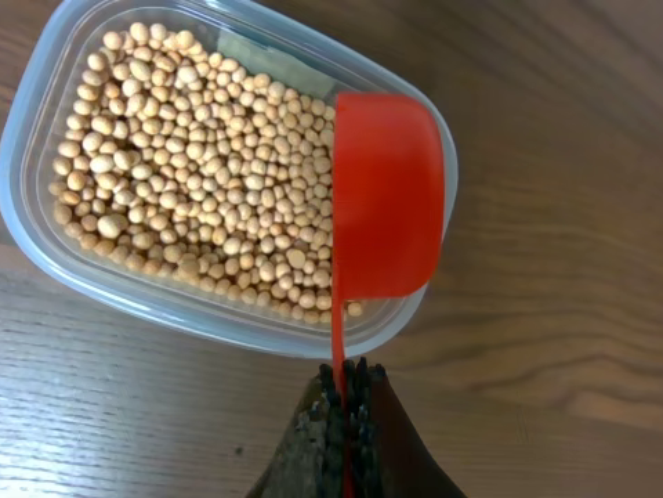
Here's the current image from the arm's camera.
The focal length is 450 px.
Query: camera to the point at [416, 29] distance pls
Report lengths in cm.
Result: It's about 25.7cm away.
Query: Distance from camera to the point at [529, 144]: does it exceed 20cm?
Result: yep
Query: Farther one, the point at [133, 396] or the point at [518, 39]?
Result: I think the point at [518, 39].
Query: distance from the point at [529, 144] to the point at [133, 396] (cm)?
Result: Best guess: 27.4cm.
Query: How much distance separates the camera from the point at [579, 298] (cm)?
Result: Approximately 30.6cm.
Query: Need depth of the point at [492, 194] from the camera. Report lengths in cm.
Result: Looks like 27.9cm.
